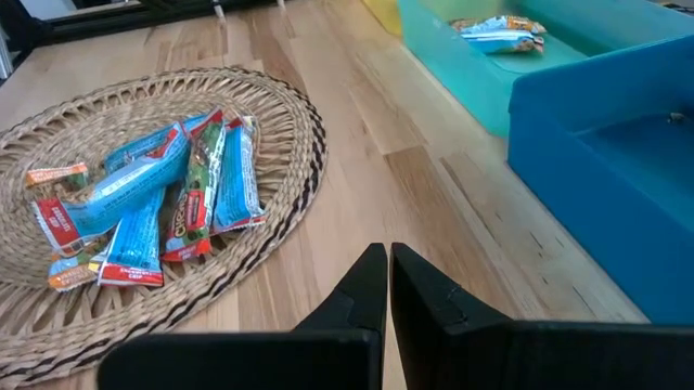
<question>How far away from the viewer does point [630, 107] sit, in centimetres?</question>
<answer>30.7cm.</answer>
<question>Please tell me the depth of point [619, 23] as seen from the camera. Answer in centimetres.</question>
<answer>36.4cm.</answer>
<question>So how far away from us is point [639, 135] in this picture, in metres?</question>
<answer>0.303m.</answer>
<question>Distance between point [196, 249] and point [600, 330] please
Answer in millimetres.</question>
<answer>243mm.</answer>
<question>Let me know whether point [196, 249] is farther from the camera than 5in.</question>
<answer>Yes.</answer>
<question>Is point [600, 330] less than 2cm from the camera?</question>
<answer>No.</answer>
